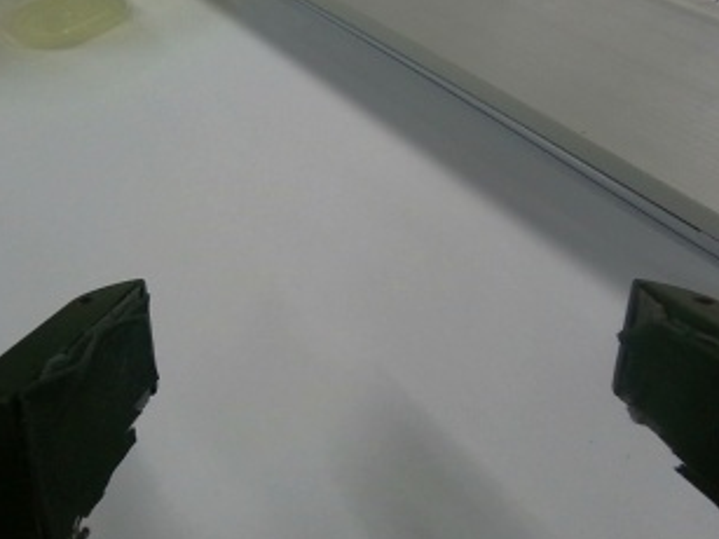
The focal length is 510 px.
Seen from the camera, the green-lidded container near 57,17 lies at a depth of 28.5 centimeters.
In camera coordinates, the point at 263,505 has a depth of 13.7 centimeters.
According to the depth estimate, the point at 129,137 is 22.7 centimeters from the camera.
